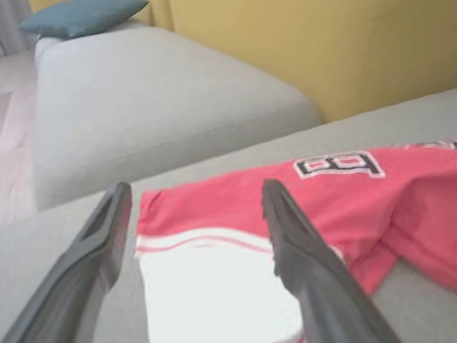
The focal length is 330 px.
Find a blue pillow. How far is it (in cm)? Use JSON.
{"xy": [83, 16], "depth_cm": 146.6}
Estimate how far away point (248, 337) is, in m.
0.196
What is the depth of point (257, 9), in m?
0.845
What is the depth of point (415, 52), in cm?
60.4
